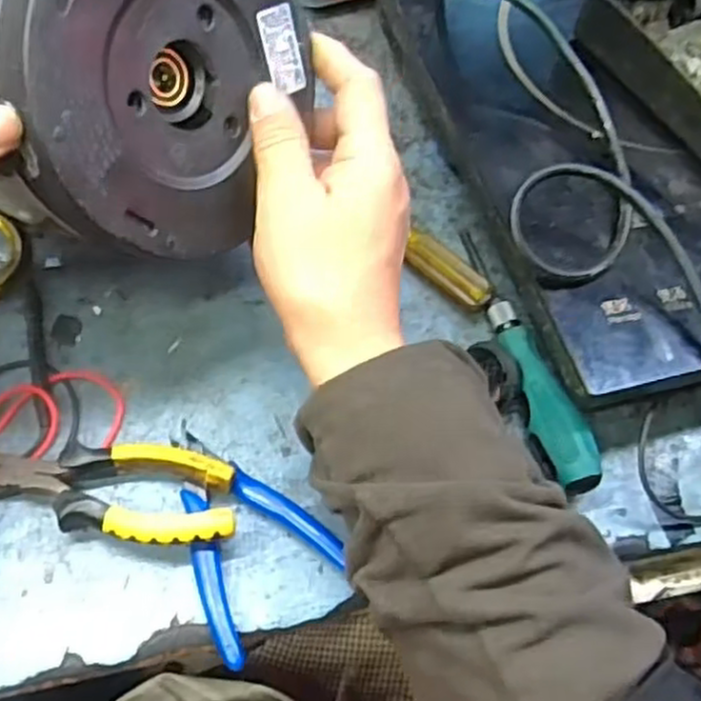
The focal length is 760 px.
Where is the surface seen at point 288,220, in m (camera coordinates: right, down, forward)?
(-0.028, -0.057, 0.334)

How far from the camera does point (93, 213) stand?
30.5 cm

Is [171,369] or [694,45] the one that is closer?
[171,369]

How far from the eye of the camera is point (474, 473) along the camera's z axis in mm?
321

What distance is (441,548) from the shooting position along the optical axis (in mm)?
321

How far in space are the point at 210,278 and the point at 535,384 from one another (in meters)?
0.20

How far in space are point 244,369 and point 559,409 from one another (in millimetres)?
177

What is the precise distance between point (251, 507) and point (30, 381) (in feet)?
0.47

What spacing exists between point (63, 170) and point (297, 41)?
5.60 inches

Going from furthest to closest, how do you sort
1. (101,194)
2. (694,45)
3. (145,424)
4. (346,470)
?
(694,45) → (145,424) → (346,470) → (101,194)

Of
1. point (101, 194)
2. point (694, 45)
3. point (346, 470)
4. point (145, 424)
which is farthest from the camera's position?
point (694, 45)

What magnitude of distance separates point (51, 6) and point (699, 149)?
0.37 m

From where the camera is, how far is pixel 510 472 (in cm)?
32.9

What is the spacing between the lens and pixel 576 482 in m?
0.41

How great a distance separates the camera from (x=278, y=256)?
33.6cm

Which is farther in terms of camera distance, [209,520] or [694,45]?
[694,45]

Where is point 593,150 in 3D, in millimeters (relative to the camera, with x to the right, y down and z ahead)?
(146, -121, 474)

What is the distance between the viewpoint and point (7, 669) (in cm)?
34.8

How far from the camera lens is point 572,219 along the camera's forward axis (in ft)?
1.45

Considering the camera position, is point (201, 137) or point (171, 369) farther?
point (171, 369)

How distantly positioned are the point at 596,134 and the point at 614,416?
169 mm

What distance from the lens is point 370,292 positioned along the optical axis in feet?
1.10

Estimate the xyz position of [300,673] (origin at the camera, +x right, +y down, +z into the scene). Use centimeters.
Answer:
(-4.4, 27.9, 64.2)
